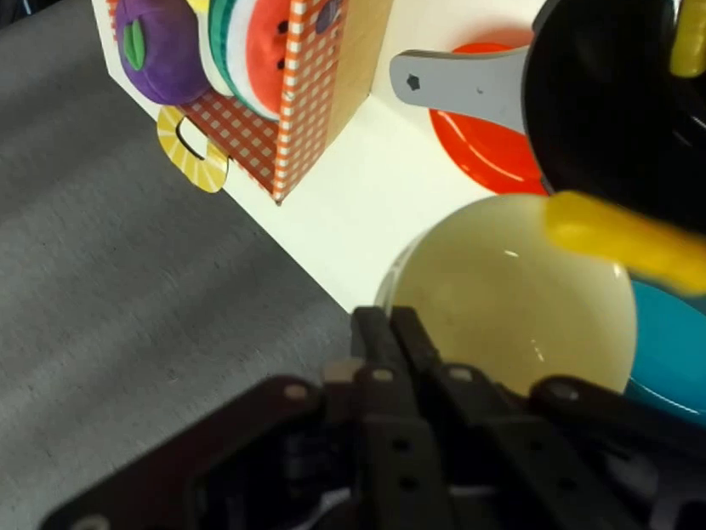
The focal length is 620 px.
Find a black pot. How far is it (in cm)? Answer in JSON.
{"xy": [612, 147], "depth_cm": 24.2}
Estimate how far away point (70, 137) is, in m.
1.288
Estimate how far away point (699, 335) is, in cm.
32.2
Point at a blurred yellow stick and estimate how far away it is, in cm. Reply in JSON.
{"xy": [642, 245], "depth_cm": 18.1}
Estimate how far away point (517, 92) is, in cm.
23.4
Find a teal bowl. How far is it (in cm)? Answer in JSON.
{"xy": [697, 369], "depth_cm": 33.1}
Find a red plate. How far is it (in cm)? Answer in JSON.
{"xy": [490, 151], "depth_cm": 35.9}
